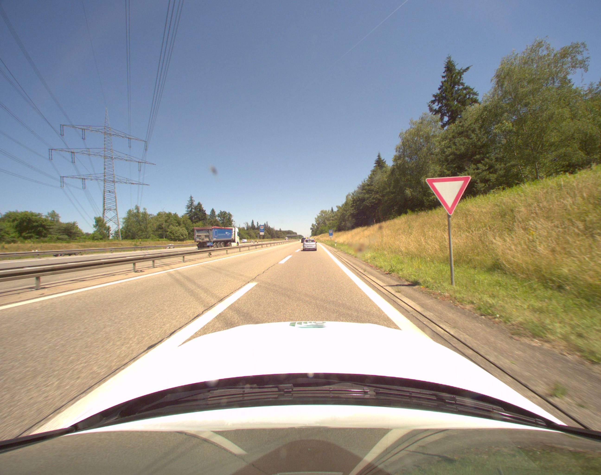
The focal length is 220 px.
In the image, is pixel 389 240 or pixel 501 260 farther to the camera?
pixel 389 240

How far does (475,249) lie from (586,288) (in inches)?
142

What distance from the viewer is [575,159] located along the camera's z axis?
18859mm

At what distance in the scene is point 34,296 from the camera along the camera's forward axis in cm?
672

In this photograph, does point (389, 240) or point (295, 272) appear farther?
point (389, 240)

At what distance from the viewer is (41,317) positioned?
15.6ft

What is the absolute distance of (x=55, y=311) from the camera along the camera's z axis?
518 cm

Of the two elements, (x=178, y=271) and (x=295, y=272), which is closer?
(x=295, y=272)

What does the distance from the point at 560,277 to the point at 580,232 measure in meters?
2.57

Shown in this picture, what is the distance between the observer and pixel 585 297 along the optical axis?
3.79 metres

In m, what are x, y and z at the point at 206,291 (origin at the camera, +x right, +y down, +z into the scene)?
(-2.96, 1.64, 6.80)

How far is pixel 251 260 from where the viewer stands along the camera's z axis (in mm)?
15973

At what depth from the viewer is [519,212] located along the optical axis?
9245 mm

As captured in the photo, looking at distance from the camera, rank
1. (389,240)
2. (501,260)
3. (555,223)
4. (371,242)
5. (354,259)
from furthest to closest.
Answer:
(371,242)
(389,240)
(354,259)
(555,223)
(501,260)

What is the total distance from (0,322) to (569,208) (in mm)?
14882

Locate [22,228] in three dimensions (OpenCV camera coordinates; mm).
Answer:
(-78746, -2154, 62808)

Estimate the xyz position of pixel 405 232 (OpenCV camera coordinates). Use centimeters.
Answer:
(724, -22, 1619)

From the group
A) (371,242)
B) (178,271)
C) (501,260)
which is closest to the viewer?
(501,260)

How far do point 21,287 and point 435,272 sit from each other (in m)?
15.1

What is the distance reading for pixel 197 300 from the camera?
223 inches

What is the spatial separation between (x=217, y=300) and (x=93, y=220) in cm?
10248

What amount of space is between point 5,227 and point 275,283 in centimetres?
8094

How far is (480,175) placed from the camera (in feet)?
59.0
